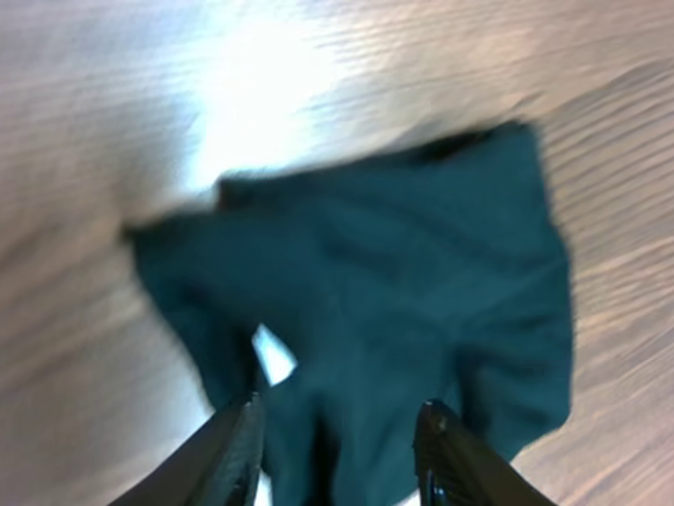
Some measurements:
What is the Euclidean distance between the surface at <458, 447> and the surface at <513, 111> (centimeters)? No need to be exact. Approximately 23 centimetres
Looking at this photo, is the surface at <209, 361> or the surface at <513, 111> farther from where the picture was taken? The surface at <513, 111>
What is the distance between the camera and the surface at <471, 402> (centimeters)? No need to be exact. Approximately 27 centimetres
In terms of distance from the camera, does the surface at <610, 55> exceed the surface at <458, 447>? Yep
Estimate the camera's range to the surface at <375, 269>. Answer in centimeters. No need to be exact. Approximately 24 centimetres
Give me the range from the camera to the surface at <216, 151>. Answer in centimeters. No need to be exact. Approximately 21 centimetres
I'm wondering how far the surface at <209, 361> is from the surface at <471, 402>. Answer in centimeters. No need to be exact. Approximately 15 centimetres
